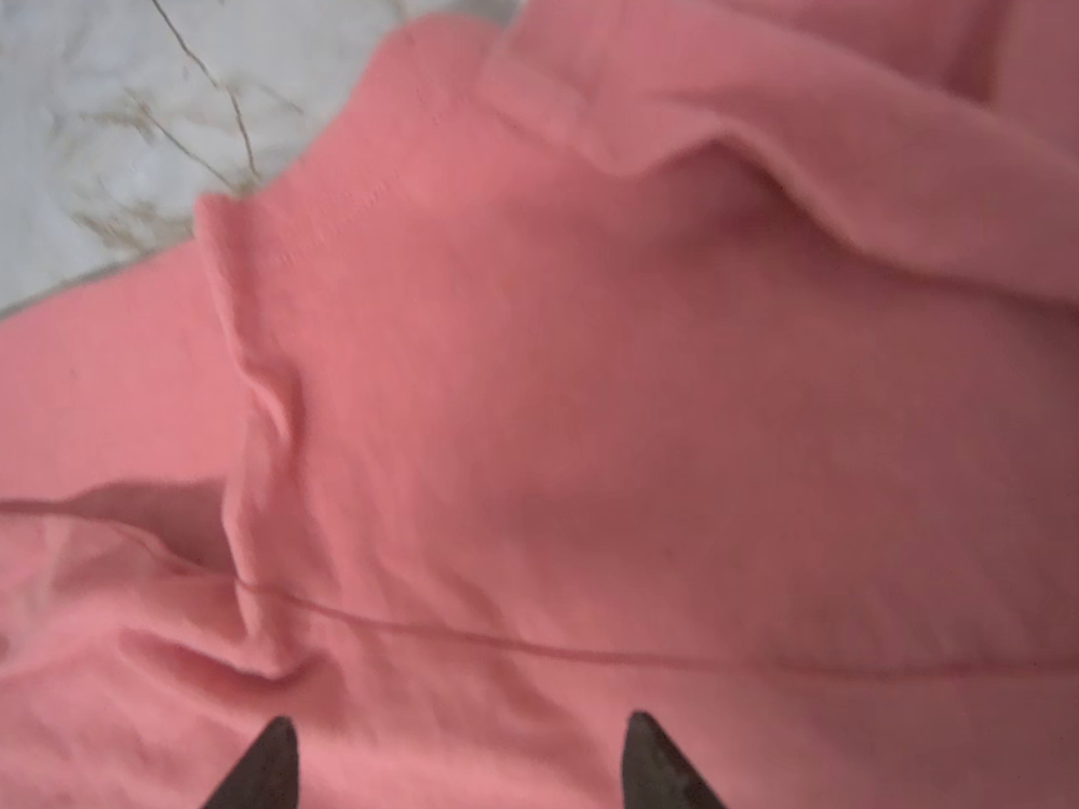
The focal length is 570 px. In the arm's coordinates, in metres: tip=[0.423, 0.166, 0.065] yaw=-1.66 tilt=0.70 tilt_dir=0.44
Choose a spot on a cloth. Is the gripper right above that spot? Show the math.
Cloth: pixel (626, 403)
Going straight down, the gripper lands at: (527, 670)
Gap right in the picture ≈ 0.025 m
Gap up in the picture ≈ 0.057 m
Picture right, in the arm's axes = (cos(yaw), sin(yaw)) = (cos(-1.66), sin(-1.66)) = (-0.089, -0.996)
Picture up, in the arm's axes = (-sin(yaw), cos(yaw)) = (0.996, -0.089)
Move = gap right × picture right + gap up × picture up = 0.025 × (-0.089, -0.996) + 0.057 × (0.996, -0.089) = (0.055, -0.030) m
Target = tip + move = (0.423, 0.166) + (0.055, -0.030) = (0.478, 0.136) m
Length of the move = √(0.055² + (-0.030)²) = 0.063 m
Lined up (within 0.02 m)? 0.063 ≥ 0.02, so no
